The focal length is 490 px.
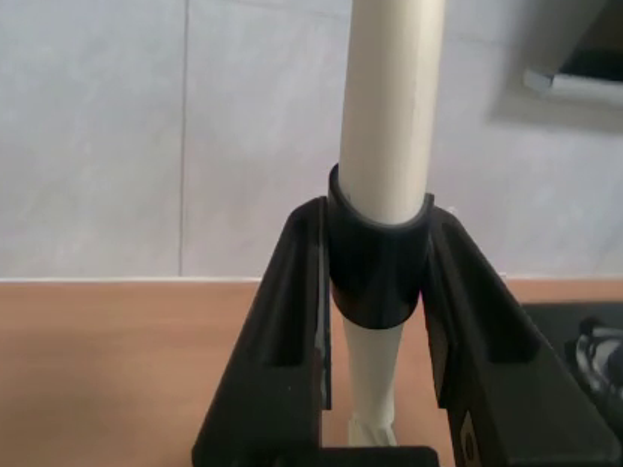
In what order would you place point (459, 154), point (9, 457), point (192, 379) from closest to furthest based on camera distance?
point (9, 457) → point (192, 379) → point (459, 154)

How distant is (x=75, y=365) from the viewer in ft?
1.854

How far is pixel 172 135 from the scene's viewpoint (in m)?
0.629

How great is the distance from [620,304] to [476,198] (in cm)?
36.9

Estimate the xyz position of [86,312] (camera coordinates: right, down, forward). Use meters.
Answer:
(-0.285, 0.100, 0.635)

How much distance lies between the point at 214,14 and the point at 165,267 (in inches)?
14.47

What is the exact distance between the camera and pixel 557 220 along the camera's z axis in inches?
34.46

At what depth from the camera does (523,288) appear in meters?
0.870

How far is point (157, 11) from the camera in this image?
0.544 meters

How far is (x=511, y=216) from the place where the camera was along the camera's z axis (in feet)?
2.754

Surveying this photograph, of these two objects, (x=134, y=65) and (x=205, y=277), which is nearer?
(x=134, y=65)

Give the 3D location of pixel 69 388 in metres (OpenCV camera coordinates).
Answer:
(-0.261, 0.168, 0.541)

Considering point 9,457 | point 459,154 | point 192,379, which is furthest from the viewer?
point 459,154

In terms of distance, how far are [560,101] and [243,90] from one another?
0.473 metres

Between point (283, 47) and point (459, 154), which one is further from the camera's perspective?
point (459, 154)

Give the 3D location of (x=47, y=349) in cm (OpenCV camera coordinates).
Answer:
(-30.4, 13.4, 57.7)

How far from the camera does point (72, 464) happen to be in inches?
18.64

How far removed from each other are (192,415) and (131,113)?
0.361 metres

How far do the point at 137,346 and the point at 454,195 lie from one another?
1.698 feet

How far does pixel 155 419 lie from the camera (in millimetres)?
528

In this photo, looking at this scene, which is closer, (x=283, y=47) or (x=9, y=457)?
(x=9, y=457)

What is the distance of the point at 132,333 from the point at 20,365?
4.80 inches

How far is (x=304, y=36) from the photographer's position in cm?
59.1
